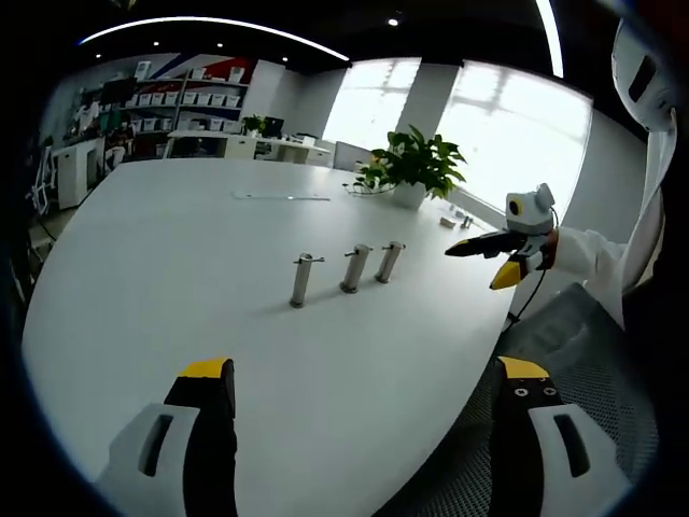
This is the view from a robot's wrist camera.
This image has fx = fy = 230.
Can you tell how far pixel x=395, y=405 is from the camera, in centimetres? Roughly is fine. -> 18 centimetres.
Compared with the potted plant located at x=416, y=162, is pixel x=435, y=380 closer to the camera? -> Yep.
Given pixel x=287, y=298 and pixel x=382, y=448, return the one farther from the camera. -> Pixel x=287, y=298.
